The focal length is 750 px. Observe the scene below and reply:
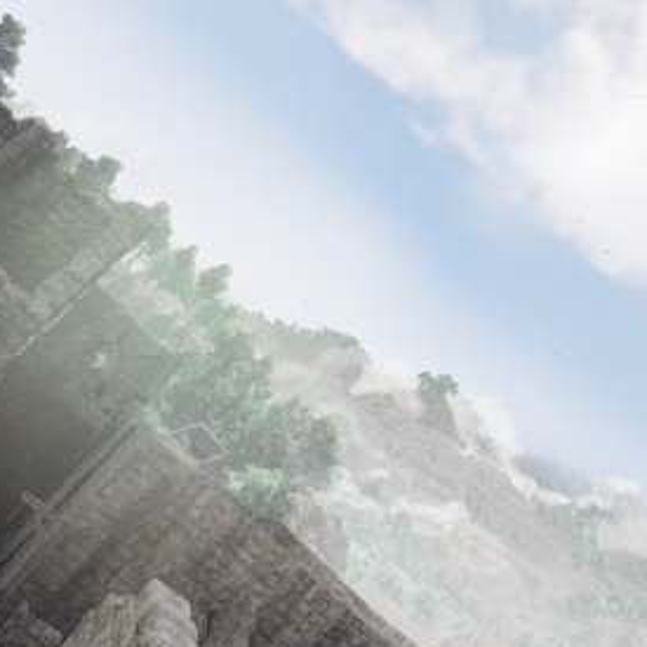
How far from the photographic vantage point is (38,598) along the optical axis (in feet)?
82.0

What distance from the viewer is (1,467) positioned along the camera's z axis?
3786 centimetres

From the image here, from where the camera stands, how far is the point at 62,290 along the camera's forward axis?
24.3 meters

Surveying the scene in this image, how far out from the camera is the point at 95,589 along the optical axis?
25639 millimetres

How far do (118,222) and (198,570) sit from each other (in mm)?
13671

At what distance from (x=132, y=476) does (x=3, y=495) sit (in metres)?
15.0

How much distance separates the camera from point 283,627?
27.1m

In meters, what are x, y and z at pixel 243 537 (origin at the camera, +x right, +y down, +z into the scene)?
(-2.35, 6.80, 26.77)

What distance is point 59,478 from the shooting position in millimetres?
34302

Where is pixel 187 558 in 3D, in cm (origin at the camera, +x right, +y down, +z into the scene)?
(-405, 723, 2631)

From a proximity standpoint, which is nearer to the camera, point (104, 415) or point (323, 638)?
point (323, 638)

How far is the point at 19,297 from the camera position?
22185mm

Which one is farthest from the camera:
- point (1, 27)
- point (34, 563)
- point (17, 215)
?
point (1, 27)

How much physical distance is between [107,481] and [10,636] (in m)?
5.06

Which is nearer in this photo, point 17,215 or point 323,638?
point 323,638

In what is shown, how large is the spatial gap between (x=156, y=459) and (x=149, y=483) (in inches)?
28.5

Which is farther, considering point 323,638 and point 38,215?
point 38,215

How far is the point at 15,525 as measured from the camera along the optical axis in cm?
3476

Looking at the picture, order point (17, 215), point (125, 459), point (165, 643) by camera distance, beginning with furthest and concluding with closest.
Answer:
point (17, 215) > point (125, 459) > point (165, 643)

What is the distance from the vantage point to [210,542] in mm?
26511

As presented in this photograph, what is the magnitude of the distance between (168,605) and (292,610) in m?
15.3

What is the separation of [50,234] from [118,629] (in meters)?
20.9

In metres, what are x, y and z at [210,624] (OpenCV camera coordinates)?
(-3.31, 9.38, 26.64)
